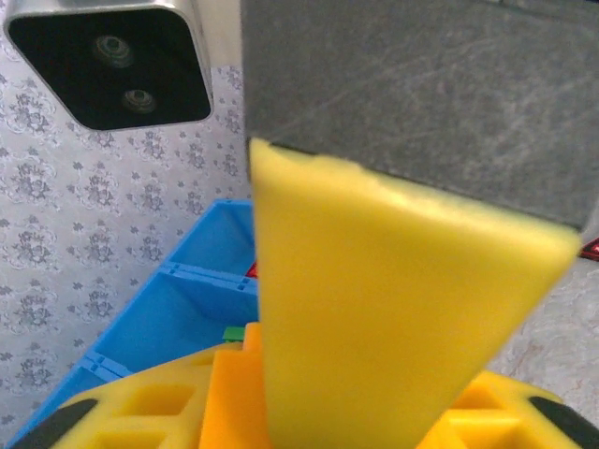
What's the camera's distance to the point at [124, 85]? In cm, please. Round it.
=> About 10 cm.
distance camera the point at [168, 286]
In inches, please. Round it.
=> About 21 in.
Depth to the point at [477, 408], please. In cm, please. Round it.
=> About 7 cm.
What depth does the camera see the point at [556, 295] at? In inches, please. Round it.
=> About 17 in.
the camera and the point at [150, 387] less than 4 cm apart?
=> No.
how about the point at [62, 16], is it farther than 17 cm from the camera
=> No.
